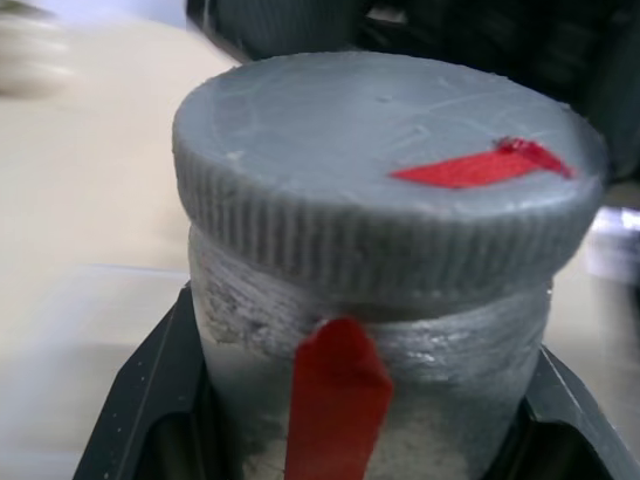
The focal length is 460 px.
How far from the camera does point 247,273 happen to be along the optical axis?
2.06 inches

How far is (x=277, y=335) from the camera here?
5.3cm

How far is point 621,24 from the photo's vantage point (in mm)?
76

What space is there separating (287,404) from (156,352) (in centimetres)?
2.3

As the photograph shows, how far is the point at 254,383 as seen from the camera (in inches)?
2.21

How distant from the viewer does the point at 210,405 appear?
0.063m

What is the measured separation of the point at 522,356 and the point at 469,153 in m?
0.026

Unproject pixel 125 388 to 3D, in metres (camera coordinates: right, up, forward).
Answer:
(-0.026, -0.020, 0.061)

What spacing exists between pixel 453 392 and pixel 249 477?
32mm

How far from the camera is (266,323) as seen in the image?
0.053 meters

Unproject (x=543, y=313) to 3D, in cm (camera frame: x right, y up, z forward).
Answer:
(2.8, -0.9, 5.9)

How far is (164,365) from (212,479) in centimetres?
1.8

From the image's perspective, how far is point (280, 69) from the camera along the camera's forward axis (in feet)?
0.210

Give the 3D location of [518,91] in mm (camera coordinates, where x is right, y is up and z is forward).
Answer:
(28, 21, 65)

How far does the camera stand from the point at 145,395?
60 millimetres

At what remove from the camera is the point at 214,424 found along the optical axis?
65 mm

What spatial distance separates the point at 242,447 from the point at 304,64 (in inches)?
2.14
